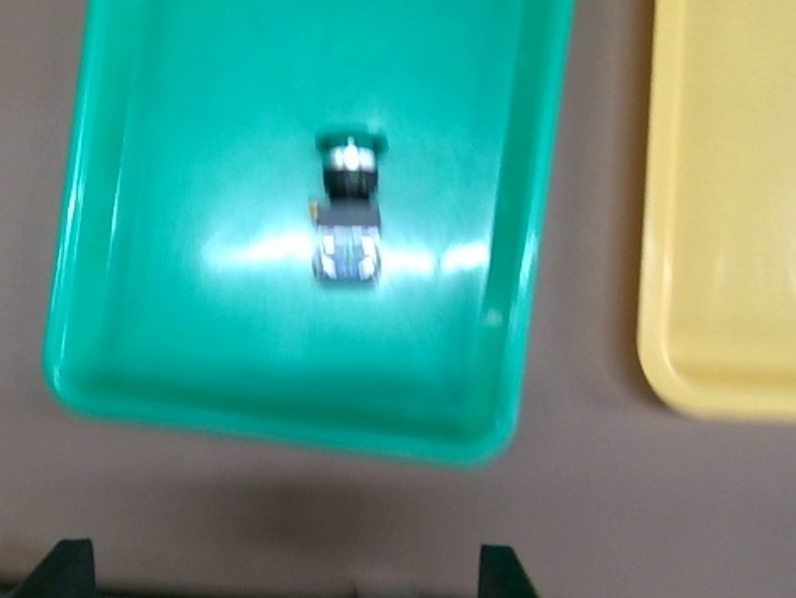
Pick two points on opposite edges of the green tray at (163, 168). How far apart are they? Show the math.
Real size: about 25.1 cm
Opposite edges: (72, 132), (544, 193)
Apparent size = sqrt((544 - 72)^2 + (193 - 132)^2) = 476 px
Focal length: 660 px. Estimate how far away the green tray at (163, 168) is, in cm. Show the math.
Depth = focal length * real size / apparent size = 660 * 25.1 / 476 = 34.8 cm
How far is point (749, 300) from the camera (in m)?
0.37
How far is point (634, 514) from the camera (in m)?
0.37
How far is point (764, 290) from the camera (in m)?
0.36
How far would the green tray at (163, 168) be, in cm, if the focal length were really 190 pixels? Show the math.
Depth = focal length * real size / apparent size = 190 * 25.1 / 476 = 10.0 cm
